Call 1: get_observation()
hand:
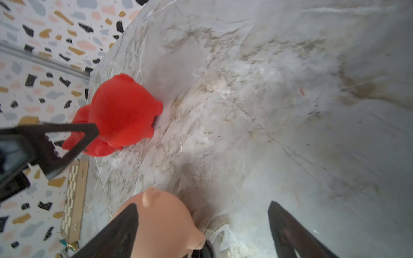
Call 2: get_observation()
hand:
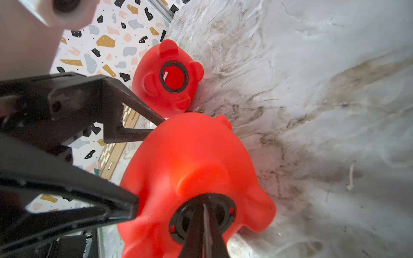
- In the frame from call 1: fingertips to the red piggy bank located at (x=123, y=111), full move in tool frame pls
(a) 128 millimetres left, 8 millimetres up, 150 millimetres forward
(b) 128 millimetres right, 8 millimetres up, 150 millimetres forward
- a
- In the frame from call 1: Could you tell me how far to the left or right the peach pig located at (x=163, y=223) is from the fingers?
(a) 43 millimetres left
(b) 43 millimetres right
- a
